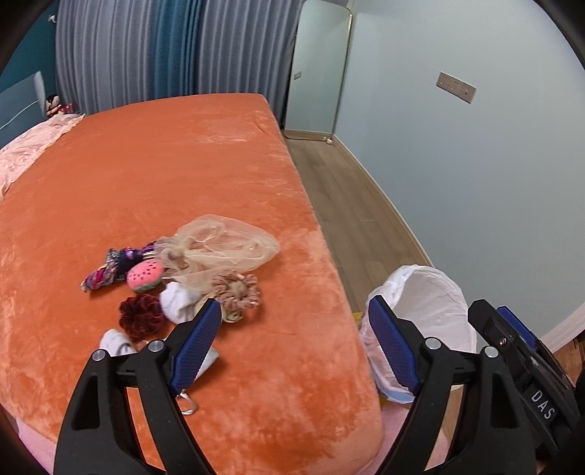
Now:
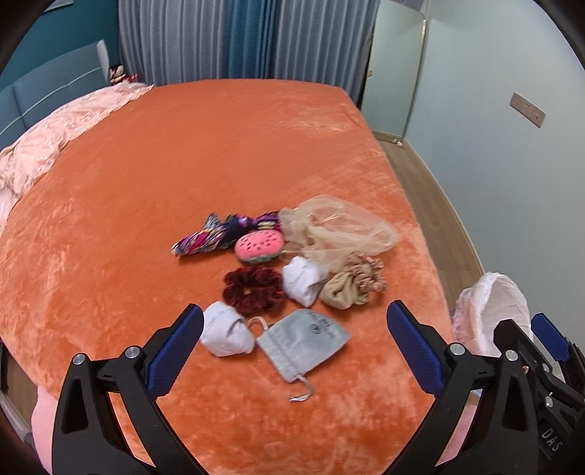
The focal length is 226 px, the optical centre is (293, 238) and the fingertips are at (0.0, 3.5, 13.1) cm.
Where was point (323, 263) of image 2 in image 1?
[195, 286]
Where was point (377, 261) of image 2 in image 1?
[250, 277]
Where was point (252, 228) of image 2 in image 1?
[139, 259]
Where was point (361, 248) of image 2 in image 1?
[234, 265]
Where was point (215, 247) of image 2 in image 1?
[112, 280]
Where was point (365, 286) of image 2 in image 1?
[229, 305]
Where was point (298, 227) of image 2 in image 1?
[170, 254]
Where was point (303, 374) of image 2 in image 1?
[183, 391]
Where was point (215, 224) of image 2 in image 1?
[111, 259]
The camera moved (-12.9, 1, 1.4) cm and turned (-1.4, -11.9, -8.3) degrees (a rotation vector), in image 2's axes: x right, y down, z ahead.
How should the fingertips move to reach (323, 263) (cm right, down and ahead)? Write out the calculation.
Match in image 1: (195, 286)
Lens distortion: too large to triangulate
Depth: about 31.2 cm
Right of the camera: about 4.3 cm
Down from the camera: about 3.6 cm
Offset = (right, down, depth) - fingertips = (4.3, 3.6, 31.2) - (0.0, 3.5, 13.1) = (4.3, 0.1, 18.1) cm
Would the fingertips close on that exact spot? no
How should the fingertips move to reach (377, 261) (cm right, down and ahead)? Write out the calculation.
Match in image 1: (250, 277)
Lens distortion: too large to triangulate
Depth: about 32.5 cm
Right of the camera: about 12.9 cm
Down from the camera: about 3.5 cm
Offset = (right, down, depth) - fingertips = (12.9, 3.5, 32.5) - (0.0, 3.5, 13.1) = (12.9, 0.0, 19.4) cm
Would the fingertips close on that exact spot? no
